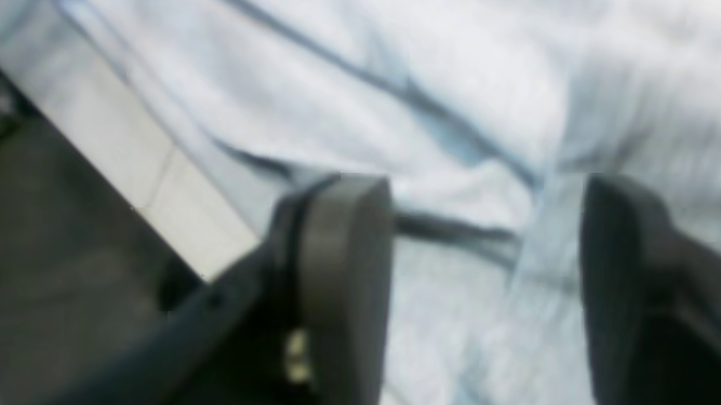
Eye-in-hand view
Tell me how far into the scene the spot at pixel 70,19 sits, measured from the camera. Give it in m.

0.472 m

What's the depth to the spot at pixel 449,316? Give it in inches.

8.9 in

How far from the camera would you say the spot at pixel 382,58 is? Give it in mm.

283 mm

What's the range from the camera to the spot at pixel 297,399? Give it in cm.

9.3 cm

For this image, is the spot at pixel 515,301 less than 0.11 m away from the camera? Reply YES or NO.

NO

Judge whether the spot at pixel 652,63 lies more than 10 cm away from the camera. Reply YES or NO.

YES

